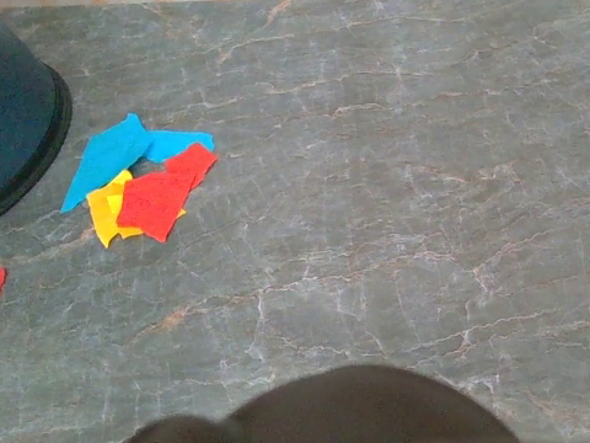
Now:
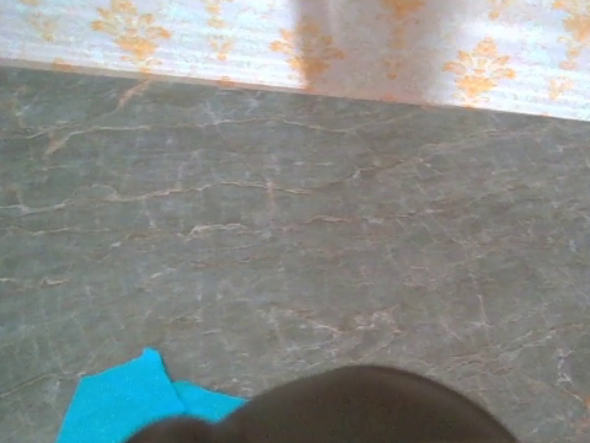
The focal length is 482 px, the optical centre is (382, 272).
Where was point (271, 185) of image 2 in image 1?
[399, 70]
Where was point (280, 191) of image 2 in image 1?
[408, 75]
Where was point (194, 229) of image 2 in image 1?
[338, 110]
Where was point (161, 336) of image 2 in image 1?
[319, 190]
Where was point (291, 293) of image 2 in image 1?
[422, 154]
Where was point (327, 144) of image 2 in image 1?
[447, 33]
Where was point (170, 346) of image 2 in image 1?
[326, 197]
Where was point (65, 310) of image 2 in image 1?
[245, 175]
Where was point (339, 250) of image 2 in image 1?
[462, 118]
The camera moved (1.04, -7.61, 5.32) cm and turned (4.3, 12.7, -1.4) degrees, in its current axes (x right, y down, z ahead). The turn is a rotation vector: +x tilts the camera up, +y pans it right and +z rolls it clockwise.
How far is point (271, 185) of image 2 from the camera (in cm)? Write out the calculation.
Match in image 1: (399, 70)
Lens distortion: small
Corrected for the turn = (399, 70) rotated by (-4.3, -12.7, 1.4) degrees = (297, 108)
Disparity in y = 108 − 185 = -77 px
Pixels from centre = 108 − 272 = -164 px
Depth = (focal length × move down − pixels from centre × move ahead) / disparity = (482 × (-7.61) − (-164) × 5.32) / (-77) = (-3668.02 − (-872.48)) / (-77) = -2795.54 / (-77) = 36.3 cm
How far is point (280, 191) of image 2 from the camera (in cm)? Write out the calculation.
Match in image 1: (408, 75)
Lens distortion: small
Corrected for the turn = (408, 75) rotated by (-4.3, -12.7, 1.4) degrees = (305, 114)
Disparity in y = 114 − 191 = -77 px
Pixels from centre = 114 − 272 = -158 px
Depth = (focal length × move down − pixels from centre × move ahead) / disparity = (482 × (-7.61) − (-158) × 5.32) / (-77) = (-3668.02 − (-840.56)) / (-77) = -2827.46 / (-77) = 36.7 cm
